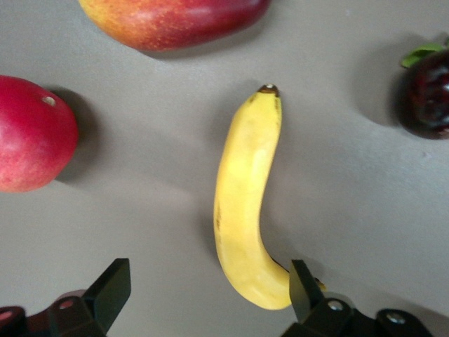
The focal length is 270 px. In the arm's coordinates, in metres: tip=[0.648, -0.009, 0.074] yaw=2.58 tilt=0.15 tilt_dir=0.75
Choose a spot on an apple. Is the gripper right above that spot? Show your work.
Apple: at (38, 123)
Where the gripper would land: (215, 239)
Offset right in the image ≈ -0.107 m
Offset up in the image ≈ 0.091 m
Image right, in the arm's axes = (cos(yaw), sin(yaw)) = (cos(2.58), sin(2.58)) = (-0.846, 0.533)
Image up, in the arm's axes = (-sin(yaw), cos(yaw)) = (-0.533, -0.846)
Move = offset right × image right + offset up × image up = -0.107 × (-0.846, 0.533) + 0.091 × (-0.533, -0.846) = (0.042, -0.134) m
Goal = tip + move = (0.648, -0.009) + (0.042, -0.134) = (0.690, -0.143) m
Distance to move = √(0.042² + (-0.134)²) = 0.140 m
Lined up (within 0.02 m)? 0.140 ≥ 0.02, so no
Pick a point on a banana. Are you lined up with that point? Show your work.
Banana: at (255, 275)
Where the gripper would land: (215, 239)
Offset right in the image ≈ 0.030 m
Offset up in the image ≈ -0.029 m
Image right, in the arm's axes = (cos(yaw), sin(yaw)) = (cos(2.58), sin(2.58)) = (-0.846, 0.533)
Image up, in the arm's axes = (-sin(yaw), cos(yaw)) = (-0.533, -0.846)
Move = offset right × image right + offset up × image up = 0.030 × (-0.846, 0.533) + (-0.029) × (-0.533, -0.846) = (-0.010, 0.041) m
Goal = tip + move = (0.648, -0.009) + (-0.010, 0.041) = (0.638, 0.032) m
Distance to move = √((-0.010)² + 0.041²) = 0.042 m
Lined up (within 0.02 m)? 0.042 ≥ 0.02, so no
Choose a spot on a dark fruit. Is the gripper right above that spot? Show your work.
Dark fruit: at (423, 89)
Where the gripper would land: (215, 239)
Offset right in the image ≈ 0.131 m
Offset up in the image ≈ 0.107 m
Image right, in the arm's axes = (cos(yaw), sin(yaw)) = (cos(2.58), sin(2.58)) = (-0.846, 0.533)
Image up, in the arm's axes = (-sin(yaw), cos(yaw)) = (-0.533, -0.846)
Move = offset right × image right + offset up × image up = 0.131 × (-0.846, 0.533) + 0.107 × (-0.533, -0.846) = (-0.168, -0.021) m
Goal = tip + move = (0.648, -0.009) + (-0.168, -0.021) = (0.480, -0.030) m
Distance to move = √((-0.168)² + (-0.021)²) = 0.169 m
Lined up (within 0.02 m)? 0.169 ≥ 0.02, so no
